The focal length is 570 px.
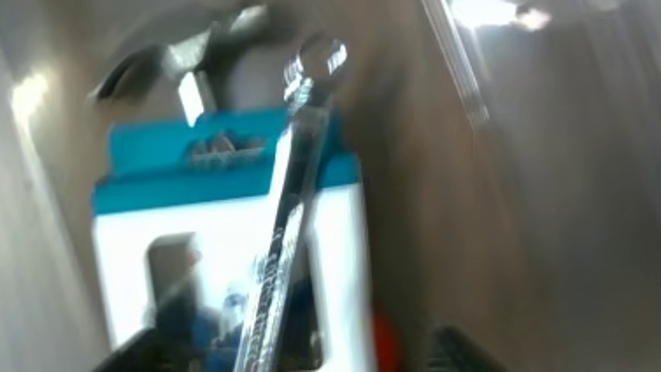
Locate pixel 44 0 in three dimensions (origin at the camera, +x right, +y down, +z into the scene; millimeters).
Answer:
(-106, -69, 202)

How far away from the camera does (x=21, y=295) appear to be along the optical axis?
20.6 cm

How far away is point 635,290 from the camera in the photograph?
217 mm

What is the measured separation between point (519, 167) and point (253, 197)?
105 millimetres

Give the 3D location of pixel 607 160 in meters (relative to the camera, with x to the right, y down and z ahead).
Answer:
(0.102, -0.010, 0.215)

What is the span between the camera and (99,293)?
0.680 ft

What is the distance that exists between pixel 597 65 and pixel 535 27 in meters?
0.027

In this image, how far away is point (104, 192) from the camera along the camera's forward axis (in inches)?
6.40

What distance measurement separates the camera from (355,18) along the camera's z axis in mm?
207

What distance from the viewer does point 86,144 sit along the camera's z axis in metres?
0.205

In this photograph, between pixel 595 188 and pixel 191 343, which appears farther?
pixel 595 188

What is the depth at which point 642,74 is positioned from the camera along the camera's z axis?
21.4cm

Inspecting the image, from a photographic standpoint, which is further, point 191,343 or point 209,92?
point 209,92

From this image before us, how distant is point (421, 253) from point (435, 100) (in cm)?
5.6

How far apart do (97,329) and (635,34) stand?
22.7 centimetres

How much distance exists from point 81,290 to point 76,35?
9.4cm

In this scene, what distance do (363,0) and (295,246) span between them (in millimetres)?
98

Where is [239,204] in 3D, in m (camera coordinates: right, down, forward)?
(-0.026, 0.005, 0.163)

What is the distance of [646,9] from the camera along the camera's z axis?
21.3 cm

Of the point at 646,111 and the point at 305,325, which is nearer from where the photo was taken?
the point at 305,325

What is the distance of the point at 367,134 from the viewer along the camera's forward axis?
0.210 metres
